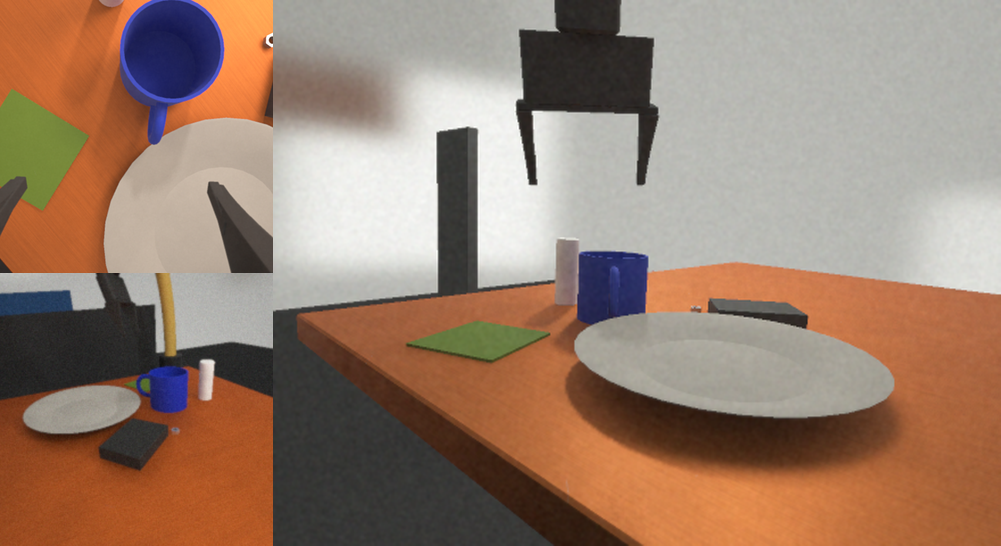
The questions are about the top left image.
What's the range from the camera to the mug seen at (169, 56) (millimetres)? 288 mm
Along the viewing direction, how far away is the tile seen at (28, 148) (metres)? 0.286 m
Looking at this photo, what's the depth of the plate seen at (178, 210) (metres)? 0.297 m
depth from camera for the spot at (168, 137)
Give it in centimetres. 27.6 cm
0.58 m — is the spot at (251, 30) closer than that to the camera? Yes
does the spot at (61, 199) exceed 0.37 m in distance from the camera No
